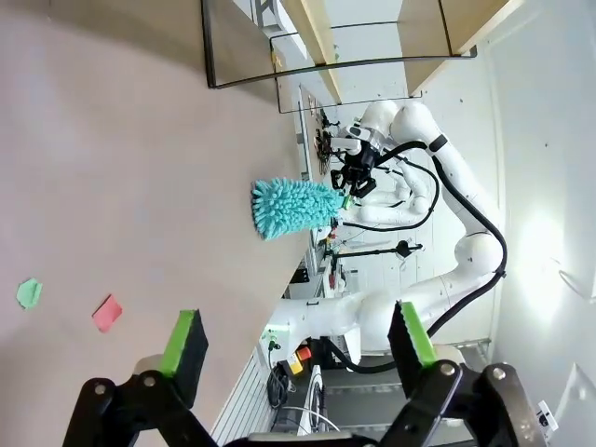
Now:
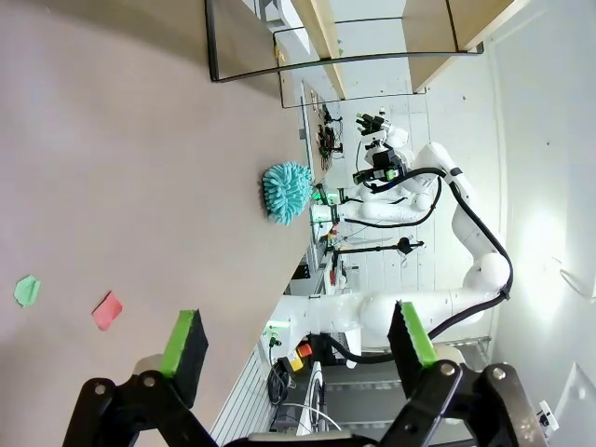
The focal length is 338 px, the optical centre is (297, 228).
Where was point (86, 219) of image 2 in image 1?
[86, 223]
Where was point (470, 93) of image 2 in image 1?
[467, 96]
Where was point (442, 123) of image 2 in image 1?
[440, 126]
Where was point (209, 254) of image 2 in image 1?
[208, 258]
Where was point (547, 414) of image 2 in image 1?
[546, 415]
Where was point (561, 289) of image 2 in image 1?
[559, 289]
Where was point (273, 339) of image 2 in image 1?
[272, 343]
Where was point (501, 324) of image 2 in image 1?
[501, 326]
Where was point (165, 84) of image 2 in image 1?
[162, 90]
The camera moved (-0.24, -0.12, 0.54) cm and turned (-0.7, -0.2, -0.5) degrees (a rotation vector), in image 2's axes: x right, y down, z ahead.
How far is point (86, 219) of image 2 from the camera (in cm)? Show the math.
Same point in image 1: (86, 223)
Lens distortion: too large to triangulate
Estimated depth ≈ 20.2 cm
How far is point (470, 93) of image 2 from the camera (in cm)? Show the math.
Same point in image 1: (467, 96)
Lens distortion: too large to triangulate
Estimated depth ≈ 315.2 cm
